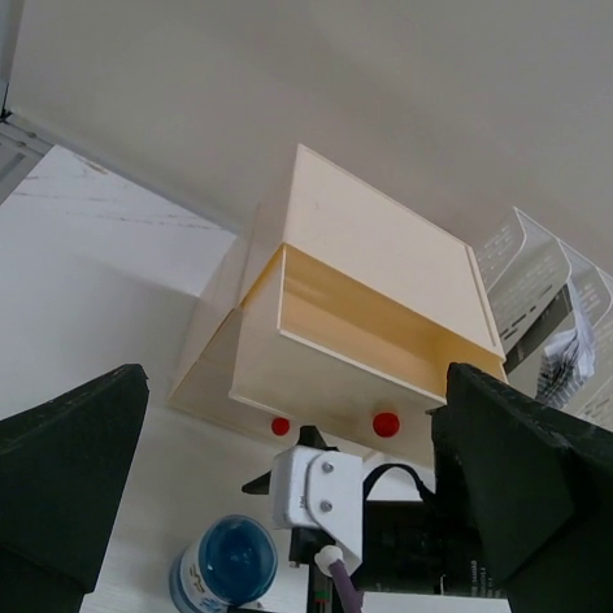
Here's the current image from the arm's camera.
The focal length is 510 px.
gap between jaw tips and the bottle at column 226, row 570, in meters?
0.288

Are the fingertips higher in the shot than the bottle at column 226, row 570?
yes

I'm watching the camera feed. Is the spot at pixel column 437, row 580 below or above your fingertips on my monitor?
below

